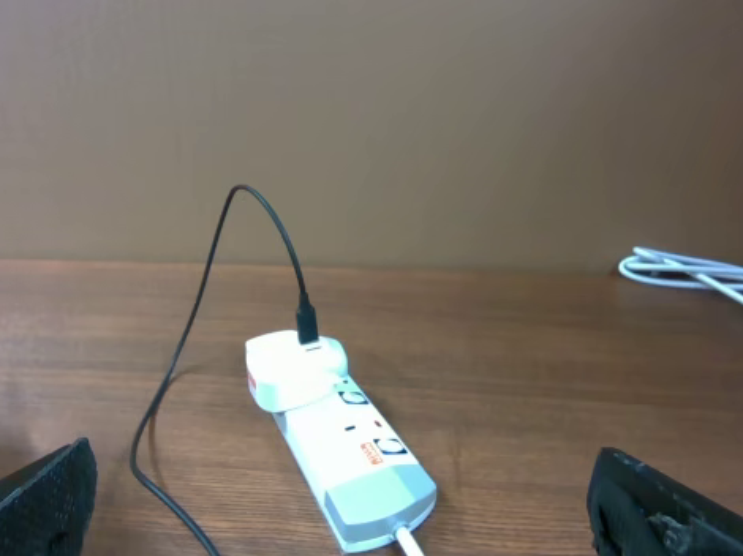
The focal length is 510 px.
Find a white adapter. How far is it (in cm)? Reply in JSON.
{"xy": [370, 482], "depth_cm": 29.8}
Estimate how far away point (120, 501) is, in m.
0.315
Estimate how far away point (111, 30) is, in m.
0.547
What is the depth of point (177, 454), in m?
0.353
